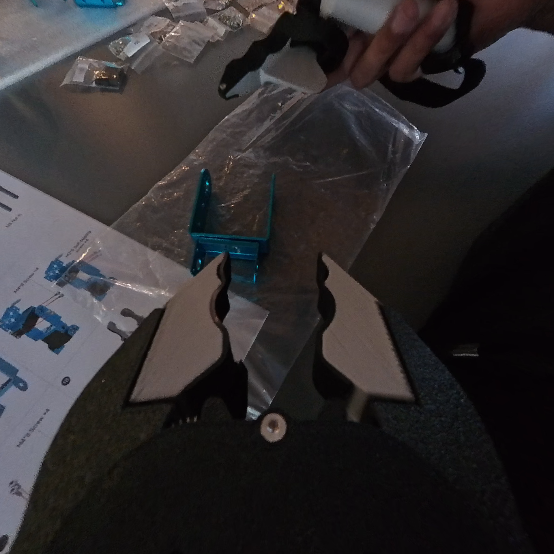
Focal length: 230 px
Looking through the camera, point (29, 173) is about 202 mm away.
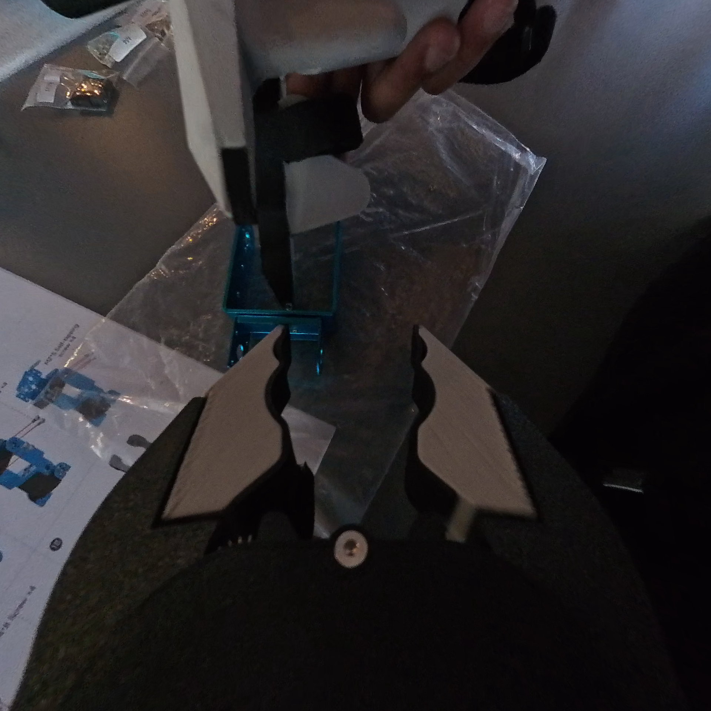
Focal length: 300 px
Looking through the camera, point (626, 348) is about 167 mm away.
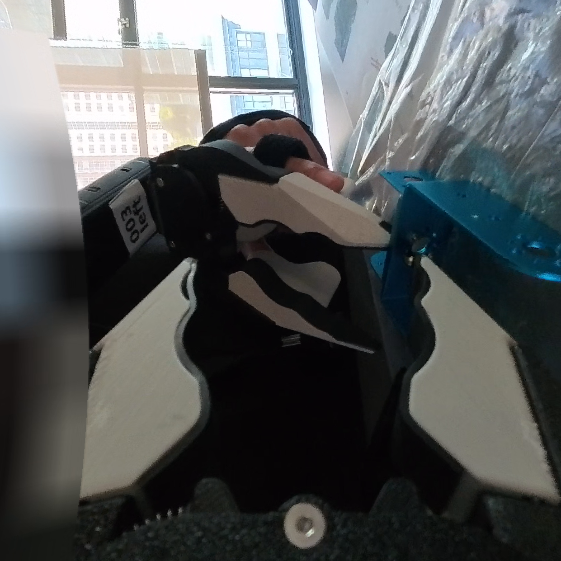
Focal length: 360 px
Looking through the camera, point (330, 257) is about 263 mm away.
